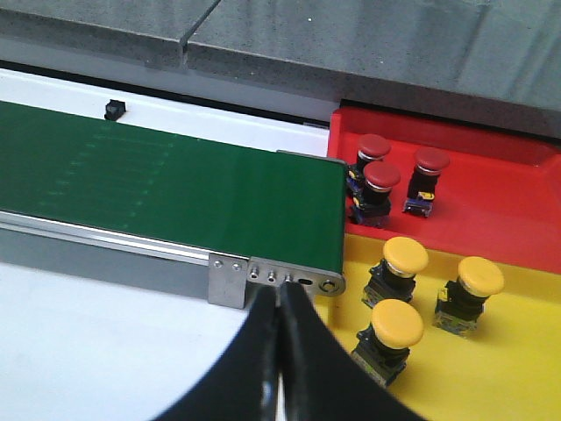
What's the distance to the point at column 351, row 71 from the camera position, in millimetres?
Approximately 567 mm

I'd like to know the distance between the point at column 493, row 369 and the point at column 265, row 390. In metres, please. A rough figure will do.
Approximately 0.38 m

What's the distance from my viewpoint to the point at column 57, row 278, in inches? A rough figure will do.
Approximately 16 in

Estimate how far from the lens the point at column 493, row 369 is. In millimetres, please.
Approximately 375 mm

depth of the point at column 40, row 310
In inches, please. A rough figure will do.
Approximately 15 in

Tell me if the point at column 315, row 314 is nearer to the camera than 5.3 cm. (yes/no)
No

